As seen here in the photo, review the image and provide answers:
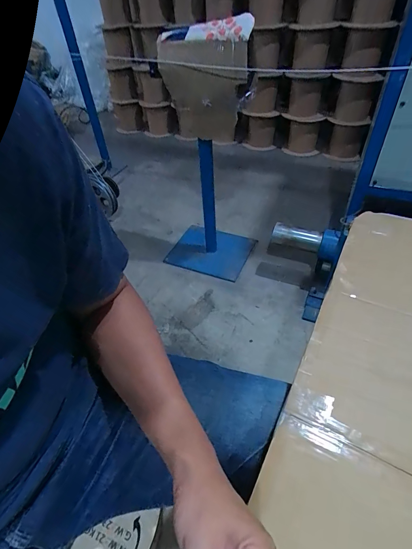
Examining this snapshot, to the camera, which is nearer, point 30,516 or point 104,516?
point 30,516

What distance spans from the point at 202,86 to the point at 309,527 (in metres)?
1.24

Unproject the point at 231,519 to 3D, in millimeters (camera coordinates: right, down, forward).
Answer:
(20, 200, 250)

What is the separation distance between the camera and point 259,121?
2573 mm

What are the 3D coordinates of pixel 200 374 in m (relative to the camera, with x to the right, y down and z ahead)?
(-0.009, 0.161, 0.495)

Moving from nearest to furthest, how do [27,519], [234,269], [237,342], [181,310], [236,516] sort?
[236,516], [27,519], [237,342], [181,310], [234,269]

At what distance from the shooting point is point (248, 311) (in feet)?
4.93

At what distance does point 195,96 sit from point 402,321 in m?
1.03

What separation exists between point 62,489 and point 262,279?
55.30 inches

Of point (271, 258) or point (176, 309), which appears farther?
point (271, 258)

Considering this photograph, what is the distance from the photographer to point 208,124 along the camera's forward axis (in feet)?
4.04

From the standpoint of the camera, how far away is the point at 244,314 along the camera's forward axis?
1496 millimetres

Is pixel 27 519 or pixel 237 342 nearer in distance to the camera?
pixel 27 519

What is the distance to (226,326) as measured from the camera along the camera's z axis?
1.48m

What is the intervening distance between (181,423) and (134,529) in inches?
9.59

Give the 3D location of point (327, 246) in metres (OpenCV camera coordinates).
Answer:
(0.578, -0.133, 1.468)

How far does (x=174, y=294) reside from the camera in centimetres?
164.6

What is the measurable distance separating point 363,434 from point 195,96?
46.03 inches

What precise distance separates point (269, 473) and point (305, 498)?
50mm

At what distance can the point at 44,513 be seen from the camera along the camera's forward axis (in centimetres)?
33.4

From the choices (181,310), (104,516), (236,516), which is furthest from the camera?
(181,310)

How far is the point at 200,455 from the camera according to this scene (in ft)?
0.98

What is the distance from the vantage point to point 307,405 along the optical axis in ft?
1.51
